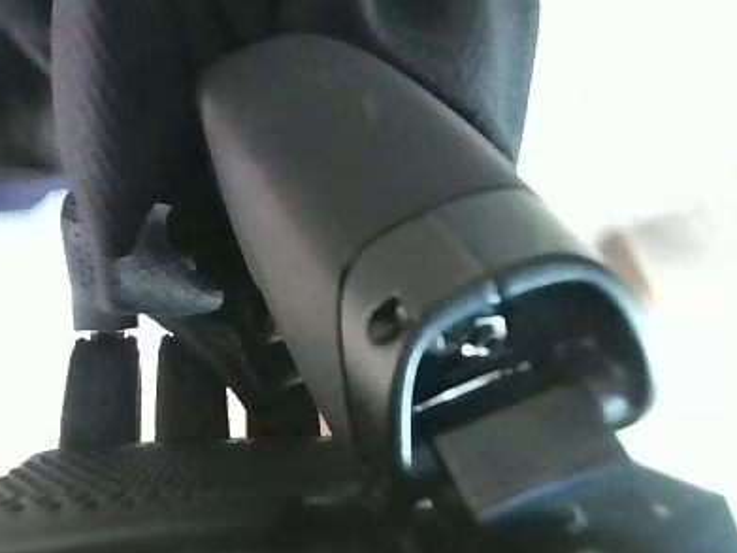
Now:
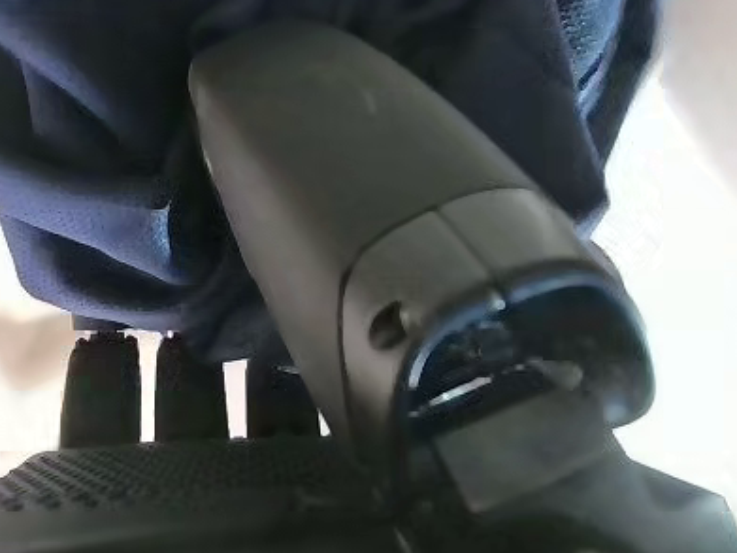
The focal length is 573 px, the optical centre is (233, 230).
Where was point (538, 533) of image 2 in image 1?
on the gripper
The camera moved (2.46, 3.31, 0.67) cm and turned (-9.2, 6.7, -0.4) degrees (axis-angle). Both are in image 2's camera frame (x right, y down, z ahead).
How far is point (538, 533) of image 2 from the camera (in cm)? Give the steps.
Same point in image 1: it moves with the camera, so can't triangulate
Estimated depth ≈ 4.8 cm
